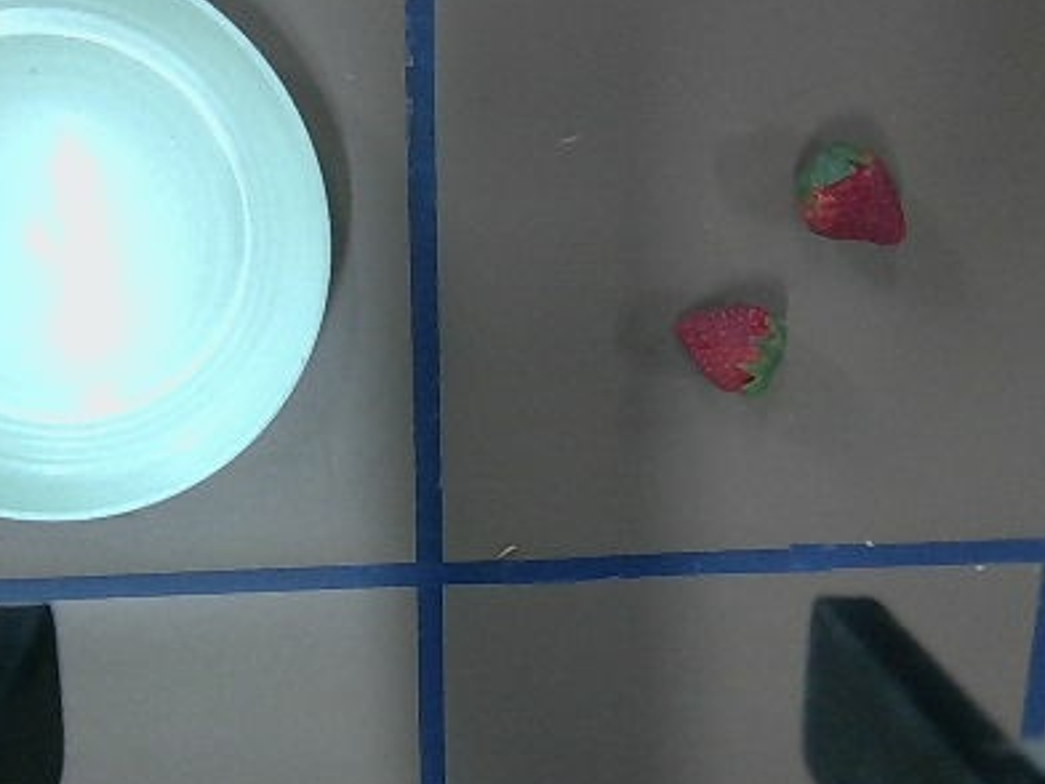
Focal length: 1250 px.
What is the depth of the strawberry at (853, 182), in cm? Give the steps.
True size: about 3.0 cm
Endpoints: (853, 148), (853, 238)
Apparent size = 238 - 148 = 90 px
Distance = focal length * true size / apparent size = 1250 * 3.0 / 90 = 41.7 cm
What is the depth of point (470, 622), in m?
0.48
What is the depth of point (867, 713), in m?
0.13
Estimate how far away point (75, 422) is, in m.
0.45
